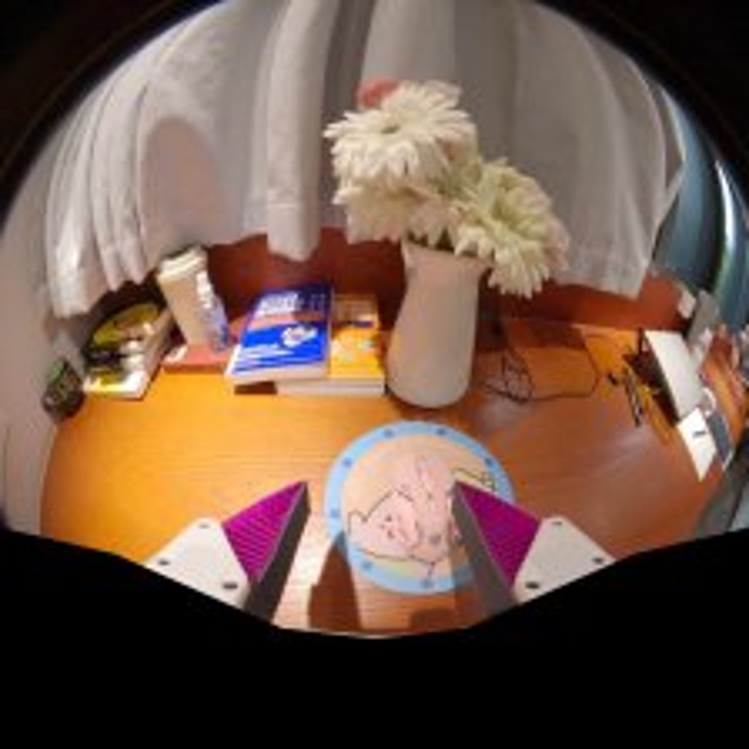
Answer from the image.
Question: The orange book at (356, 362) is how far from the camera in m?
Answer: 0.401

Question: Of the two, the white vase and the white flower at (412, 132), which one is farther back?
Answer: white vase

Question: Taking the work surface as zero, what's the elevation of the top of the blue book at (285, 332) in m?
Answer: 0.062

